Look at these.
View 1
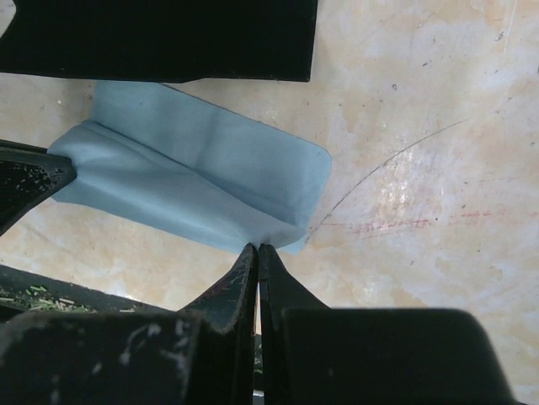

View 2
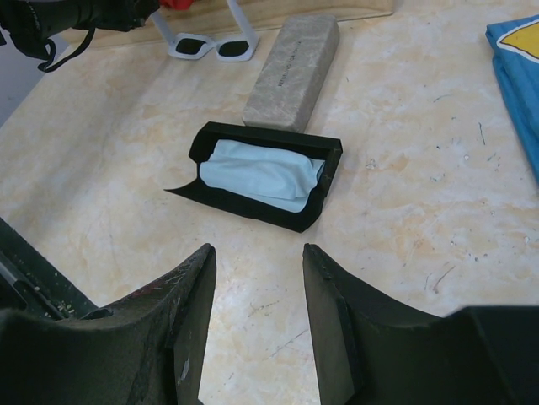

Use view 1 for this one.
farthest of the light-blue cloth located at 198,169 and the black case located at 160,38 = light-blue cloth
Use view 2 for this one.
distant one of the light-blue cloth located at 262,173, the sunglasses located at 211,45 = sunglasses
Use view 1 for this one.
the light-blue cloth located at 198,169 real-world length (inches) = 5.3
